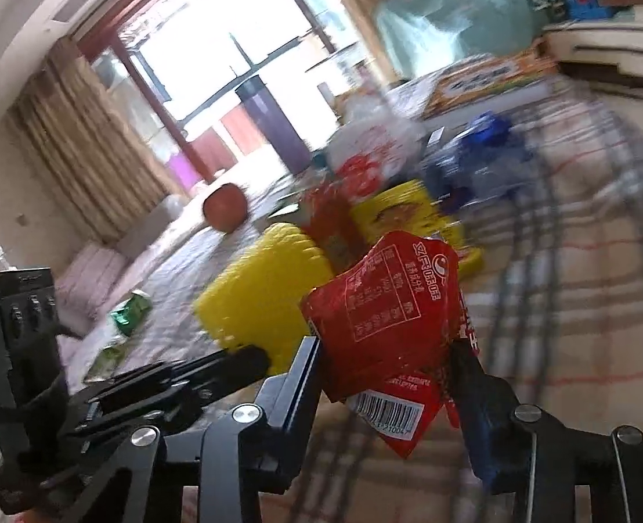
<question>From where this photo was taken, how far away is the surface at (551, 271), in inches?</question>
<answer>The depth is 6.1 inches.</answer>
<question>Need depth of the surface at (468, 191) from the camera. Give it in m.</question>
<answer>Close to 0.210 meters.</answer>
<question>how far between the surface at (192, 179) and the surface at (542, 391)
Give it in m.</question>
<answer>Somewhere around 3.026 meters.</answer>
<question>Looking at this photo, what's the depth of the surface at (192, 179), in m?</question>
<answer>About 2.809 meters from the camera.</answer>
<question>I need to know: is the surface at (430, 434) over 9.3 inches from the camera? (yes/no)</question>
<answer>no</answer>
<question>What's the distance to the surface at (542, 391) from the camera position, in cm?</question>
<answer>Maybe 11.8 centimeters.</answer>
